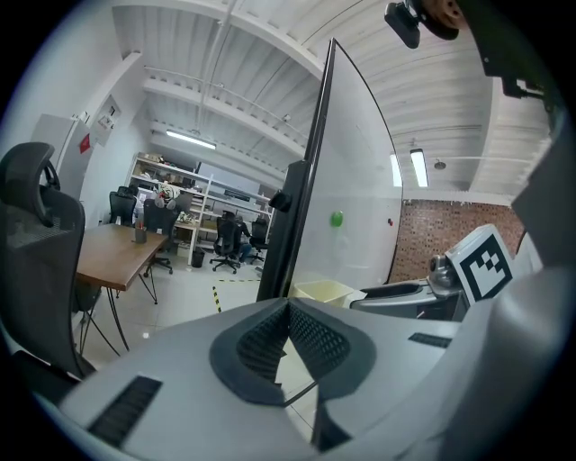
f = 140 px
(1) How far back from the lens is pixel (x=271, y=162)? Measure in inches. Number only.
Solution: 167.6
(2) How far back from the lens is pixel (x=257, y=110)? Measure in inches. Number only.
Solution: 80.0
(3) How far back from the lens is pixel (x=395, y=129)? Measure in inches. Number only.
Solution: 64.7
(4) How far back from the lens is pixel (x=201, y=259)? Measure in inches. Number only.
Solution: 92.8
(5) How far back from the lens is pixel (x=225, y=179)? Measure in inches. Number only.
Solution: 191.7
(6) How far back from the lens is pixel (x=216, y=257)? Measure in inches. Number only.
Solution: 121.8
